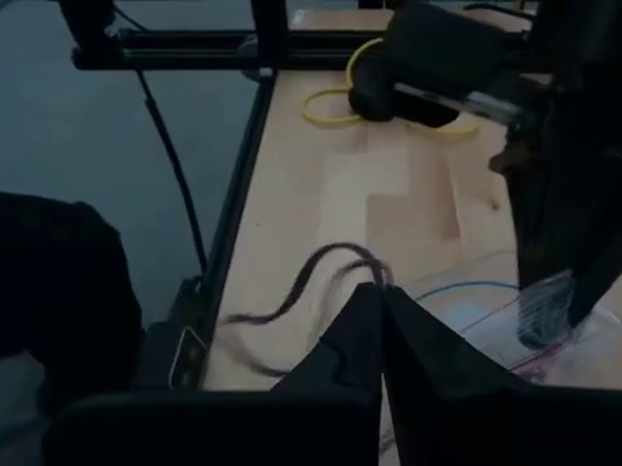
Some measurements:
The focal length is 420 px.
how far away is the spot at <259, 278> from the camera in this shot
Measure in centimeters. 36.2
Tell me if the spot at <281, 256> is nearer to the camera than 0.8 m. Yes.
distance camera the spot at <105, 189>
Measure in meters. 1.463
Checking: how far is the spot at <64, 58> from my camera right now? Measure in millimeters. 2042
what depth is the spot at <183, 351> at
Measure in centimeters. 27.5
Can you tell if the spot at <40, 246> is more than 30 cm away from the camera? Yes.
